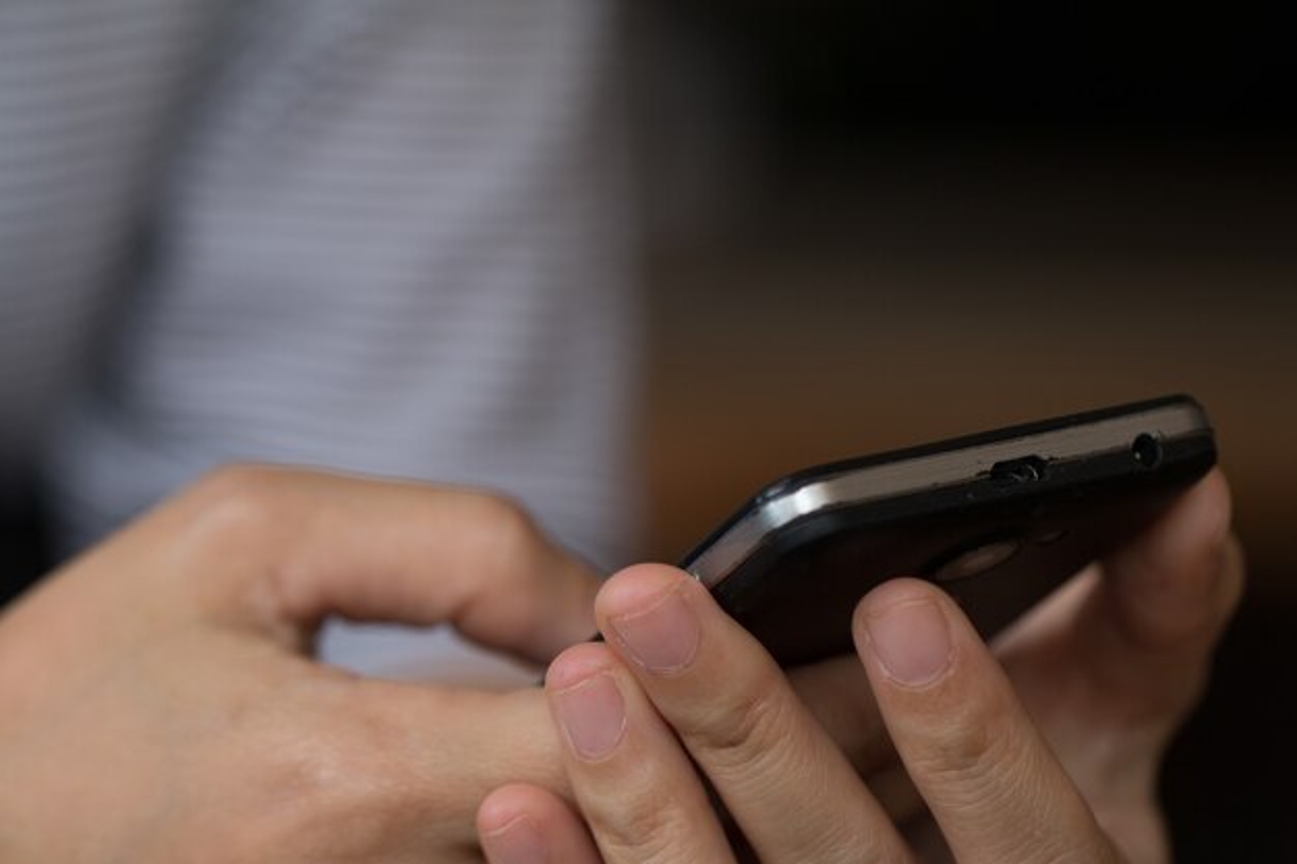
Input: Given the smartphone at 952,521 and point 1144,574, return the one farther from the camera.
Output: point 1144,574
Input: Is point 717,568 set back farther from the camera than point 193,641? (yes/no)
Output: no
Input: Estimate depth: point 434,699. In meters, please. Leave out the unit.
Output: 0.387
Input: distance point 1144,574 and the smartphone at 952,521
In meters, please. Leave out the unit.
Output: 0.070
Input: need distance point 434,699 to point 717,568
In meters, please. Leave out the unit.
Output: 0.056
